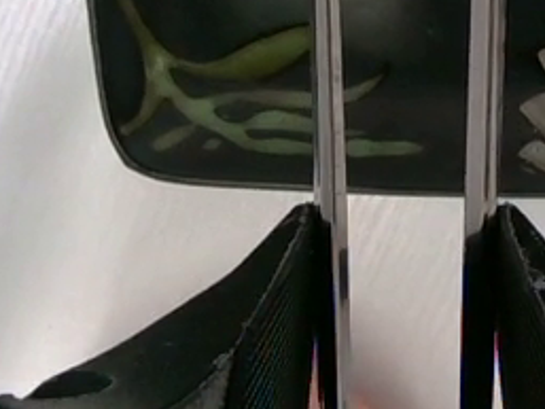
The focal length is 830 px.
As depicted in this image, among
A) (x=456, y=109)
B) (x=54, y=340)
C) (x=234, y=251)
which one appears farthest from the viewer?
(x=54, y=340)

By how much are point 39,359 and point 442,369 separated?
134 mm

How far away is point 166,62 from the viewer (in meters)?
0.228

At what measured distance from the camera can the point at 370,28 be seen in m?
0.220

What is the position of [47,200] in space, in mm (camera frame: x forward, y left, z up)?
(278, 69, 2)

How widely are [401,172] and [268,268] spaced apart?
0.112 m

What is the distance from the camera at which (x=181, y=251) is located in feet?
0.893

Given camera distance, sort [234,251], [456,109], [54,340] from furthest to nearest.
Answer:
[54,340] > [234,251] > [456,109]

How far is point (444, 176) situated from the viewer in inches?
8.48

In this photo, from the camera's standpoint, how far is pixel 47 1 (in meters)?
0.254

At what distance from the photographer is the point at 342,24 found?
222mm

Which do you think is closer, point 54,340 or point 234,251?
point 234,251

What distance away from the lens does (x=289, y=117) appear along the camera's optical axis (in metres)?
0.227

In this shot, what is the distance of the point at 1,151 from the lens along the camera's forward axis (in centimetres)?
27.6

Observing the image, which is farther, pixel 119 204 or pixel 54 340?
pixel 54 340

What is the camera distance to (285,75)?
0.228m

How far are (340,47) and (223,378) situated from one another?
158mm

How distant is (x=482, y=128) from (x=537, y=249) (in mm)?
104

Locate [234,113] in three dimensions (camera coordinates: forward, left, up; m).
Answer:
(0.229, 0.010, 0.025)

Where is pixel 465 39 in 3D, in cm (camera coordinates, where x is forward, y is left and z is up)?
(21.4, -5.1, 4.4)

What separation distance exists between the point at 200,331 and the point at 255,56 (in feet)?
0.478
